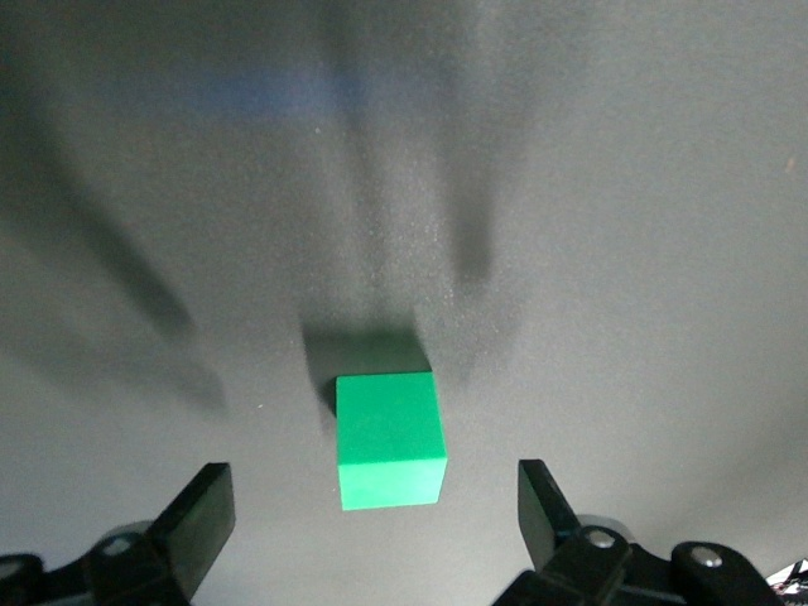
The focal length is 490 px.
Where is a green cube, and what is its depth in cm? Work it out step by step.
Location: (392, 447)
Edges: (386, 374), (395, 505)
Size in the image = √((395 - 386)² + (505 - 374)²) = 131 px
True size ≈ 4.6 cm
Distance from the camera = focal length · true size / size in the image = 490 · 4.6 / 131 = 17.2 cm
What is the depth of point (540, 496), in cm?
12.5
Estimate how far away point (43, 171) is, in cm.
10.7
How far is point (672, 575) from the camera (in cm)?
9.8
